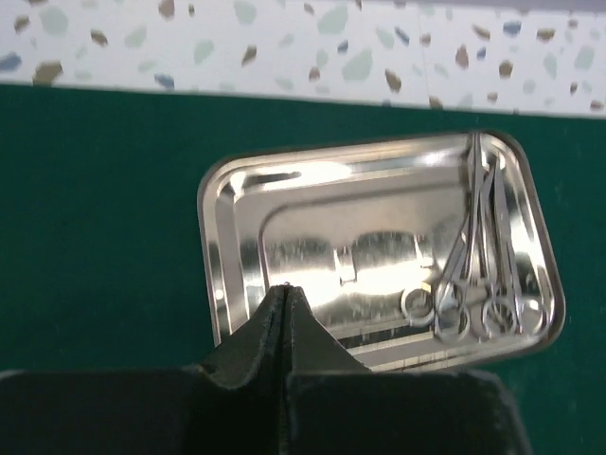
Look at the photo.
Question: Find the depth of the spot at pixel (387,100). Give it in millimeters.
Answer: about 291 mm

Question: Camera-to-shiny steel tray seen at (322,256) range? Give it in millimeters.
Answer: about 255 mm

Question: So how far is the spot at pixel (538,97) from the shiny steel tray seen at (322,256)? Give it in millimeters.
Answer: about 234 mm

Question: Measure the straight-line distance from the spot at pixel (80,107) to the spot at pixel (169,148). Give it in millimeters.
Answer: about 69 mm

Question: Can you tell how far the spot at pixel (441,271) is from the camera? Give it in millimeters.
Answer: about 265 mm

Question: Could you work out the distance between the spot at pixel (441,271) and the spot at pixel (294,55)? Give it in millimeters.
Answer: about 199 mm

Question: Which is at less depth: the spot at pixel (107,187) or the spot at pixel (538,97)?
Answer: the spot at pixel (107,187)

Question: is the spot at pixel (80,107) further away than 400 mm from cam
Reply YES or NO.
Answer: NO

